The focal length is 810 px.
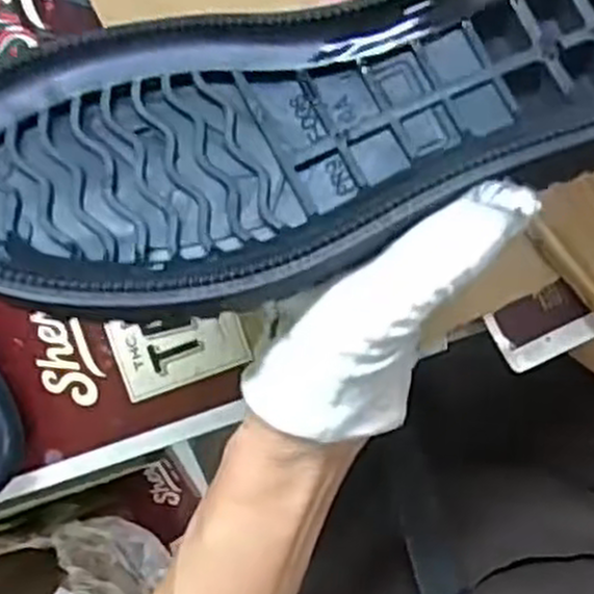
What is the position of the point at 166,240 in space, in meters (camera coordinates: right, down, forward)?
(-0.038, -0.016, 0.261)

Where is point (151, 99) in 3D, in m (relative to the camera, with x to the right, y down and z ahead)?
(-0.044, -0.060, 0.278)

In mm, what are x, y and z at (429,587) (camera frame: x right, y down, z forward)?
(65, 145, 387)

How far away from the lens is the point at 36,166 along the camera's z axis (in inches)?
10.72

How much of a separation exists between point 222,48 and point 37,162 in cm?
6.8

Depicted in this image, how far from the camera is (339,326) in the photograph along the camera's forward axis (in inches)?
10.15

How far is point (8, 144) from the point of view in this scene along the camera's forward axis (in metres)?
0.273

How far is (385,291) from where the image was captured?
0.254 m

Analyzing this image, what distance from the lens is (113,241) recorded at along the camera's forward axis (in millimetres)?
264

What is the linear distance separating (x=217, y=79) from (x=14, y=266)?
0.086 meters

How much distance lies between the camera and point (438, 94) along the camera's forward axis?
0.873 feet

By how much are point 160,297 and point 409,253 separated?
0.247 feet

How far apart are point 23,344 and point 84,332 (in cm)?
3.5

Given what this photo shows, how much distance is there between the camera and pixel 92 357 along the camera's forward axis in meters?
0.460

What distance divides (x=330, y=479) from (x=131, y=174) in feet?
0.413

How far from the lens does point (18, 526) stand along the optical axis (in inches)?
41.19

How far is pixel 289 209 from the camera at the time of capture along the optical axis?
263mm

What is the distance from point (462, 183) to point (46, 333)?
0.292 metres
